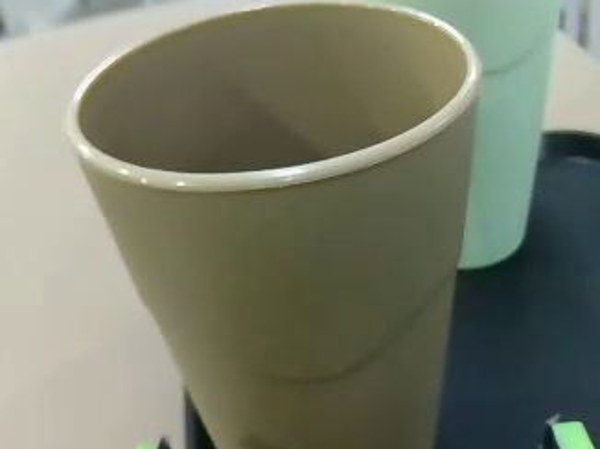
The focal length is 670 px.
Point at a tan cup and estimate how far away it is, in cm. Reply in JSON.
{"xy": [323, 236], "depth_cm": 10.8}
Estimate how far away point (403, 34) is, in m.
0.154
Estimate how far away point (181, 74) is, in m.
0.166
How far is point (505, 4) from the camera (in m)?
0.221
